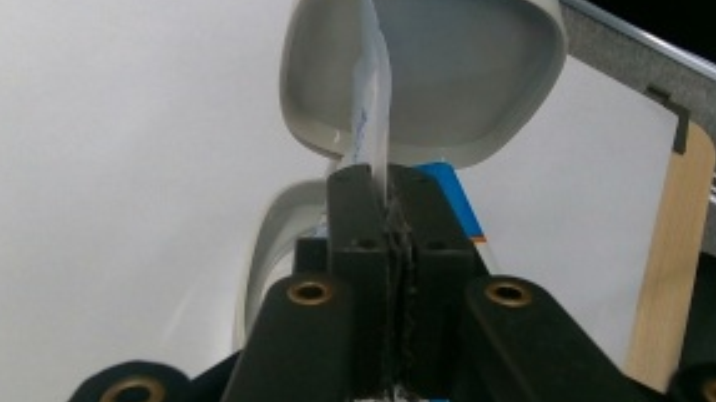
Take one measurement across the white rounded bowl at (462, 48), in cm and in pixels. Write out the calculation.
Actual size ~ 7.4 cm
Edges: (285, 39), (566, 61)
Size in the image = sqrt((566 - 285)**2 + (61 - 39)**2) = 282 px
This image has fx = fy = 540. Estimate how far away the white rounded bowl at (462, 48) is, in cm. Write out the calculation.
Distance = focal length * actual size / size in the image = 540 * 7.4 / 282 = 14.2 cm
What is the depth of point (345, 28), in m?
0.143
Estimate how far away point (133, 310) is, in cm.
25.2
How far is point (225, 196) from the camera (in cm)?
28.6
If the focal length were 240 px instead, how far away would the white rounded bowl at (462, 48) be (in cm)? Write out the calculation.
Distance = focal length * actual size / size in the image = 240 * 7.4 / 282 = 6.3 cm
